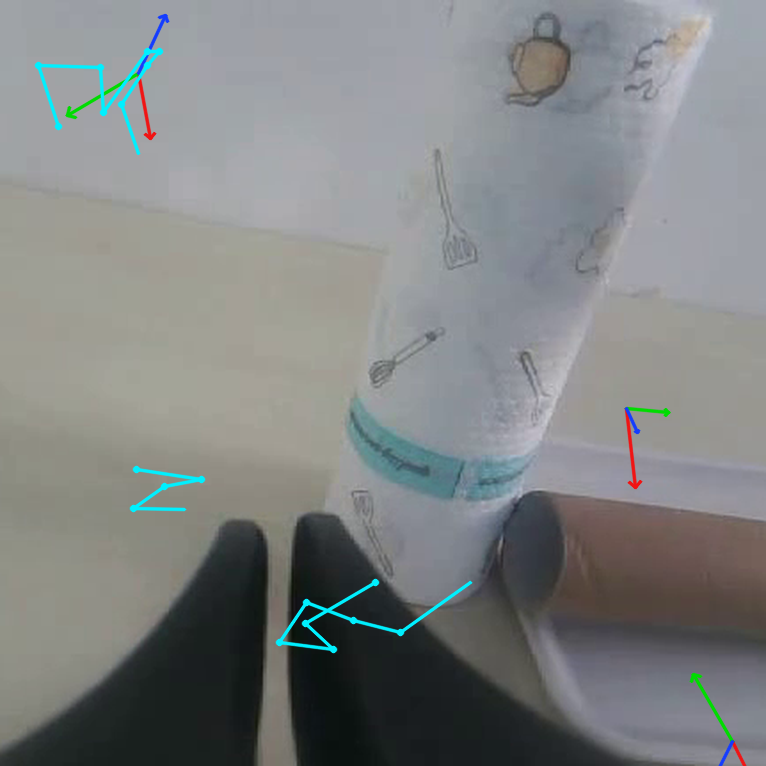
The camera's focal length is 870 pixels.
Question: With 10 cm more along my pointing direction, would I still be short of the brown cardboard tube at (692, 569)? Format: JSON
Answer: {"estimate": true}

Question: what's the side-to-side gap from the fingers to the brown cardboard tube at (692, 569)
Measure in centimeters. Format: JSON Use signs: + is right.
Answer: {"right_cm": 16.3}

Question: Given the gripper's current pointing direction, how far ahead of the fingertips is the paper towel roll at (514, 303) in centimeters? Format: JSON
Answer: {"estimate_cm": 18.8}

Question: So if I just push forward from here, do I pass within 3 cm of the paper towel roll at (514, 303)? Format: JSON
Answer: {"estimate": false}

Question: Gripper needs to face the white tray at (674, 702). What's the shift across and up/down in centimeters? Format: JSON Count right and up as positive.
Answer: {"right_cm": 15.7, "up_cm": -17.1}

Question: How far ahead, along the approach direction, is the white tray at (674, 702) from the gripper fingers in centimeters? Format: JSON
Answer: {"estimate_cm": 18.7}

